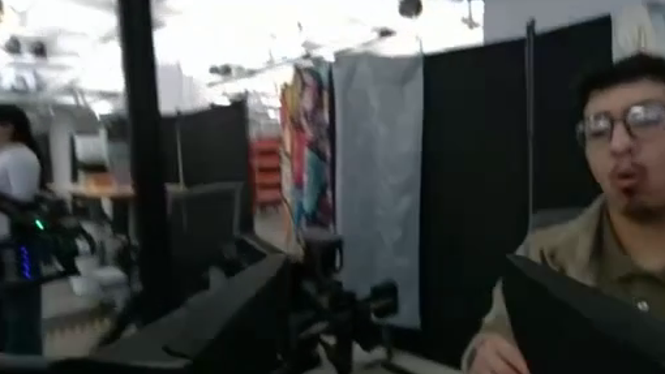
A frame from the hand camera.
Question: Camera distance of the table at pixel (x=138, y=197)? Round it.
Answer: 0.6 m

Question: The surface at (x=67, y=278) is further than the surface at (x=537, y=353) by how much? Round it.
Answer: 1.5 m

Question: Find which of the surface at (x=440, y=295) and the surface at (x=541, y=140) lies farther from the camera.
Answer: The surface at (x=440, y=295)

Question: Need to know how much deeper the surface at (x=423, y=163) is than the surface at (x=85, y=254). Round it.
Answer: 0.7 m

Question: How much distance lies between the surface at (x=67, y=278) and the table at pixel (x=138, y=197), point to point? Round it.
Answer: 1.3 m

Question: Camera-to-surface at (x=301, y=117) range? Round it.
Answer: 2.7 m

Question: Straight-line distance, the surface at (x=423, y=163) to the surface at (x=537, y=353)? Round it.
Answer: 2.2 m

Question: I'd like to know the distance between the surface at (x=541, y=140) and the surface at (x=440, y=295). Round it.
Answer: 1.0 m

